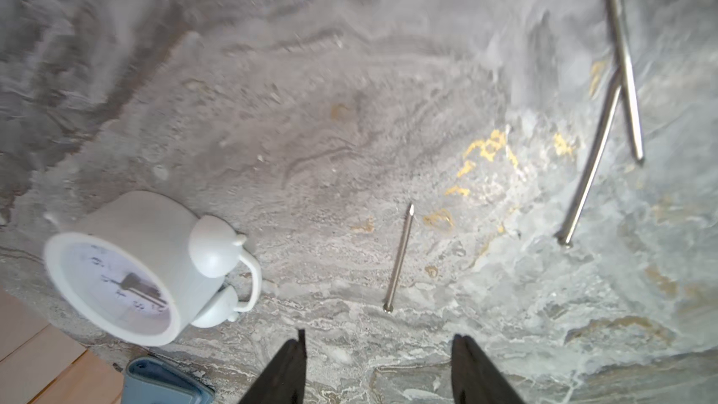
How far is the white alarm clock at <141, 263> from where the fingertips are? I need it in centimeters. Reply in plain English.
That's about 13.4cm.
